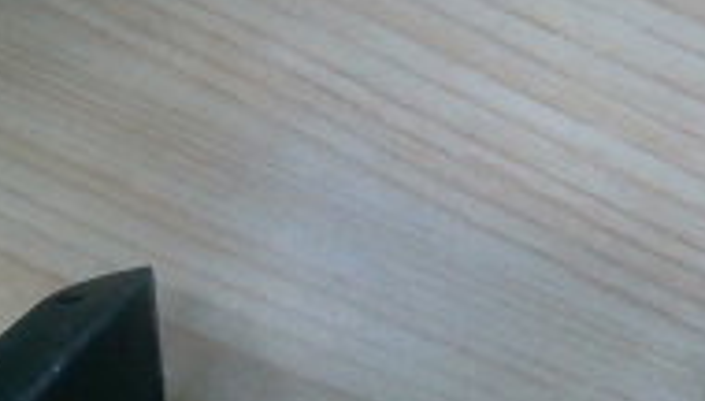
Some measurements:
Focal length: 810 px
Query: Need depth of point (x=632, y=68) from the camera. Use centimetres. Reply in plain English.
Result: Seen from the camera, point (x=632, y=68) lies at a depth of 13.0 cm.
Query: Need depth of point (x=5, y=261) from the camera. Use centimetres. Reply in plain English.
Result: Seen from the camera, point (x=5, y=261) lies at a depth of 11.6 cm.
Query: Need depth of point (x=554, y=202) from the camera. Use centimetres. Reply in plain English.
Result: Seen from the camera, point (x=554, y=202) lies at a depth of 11.7 cm.
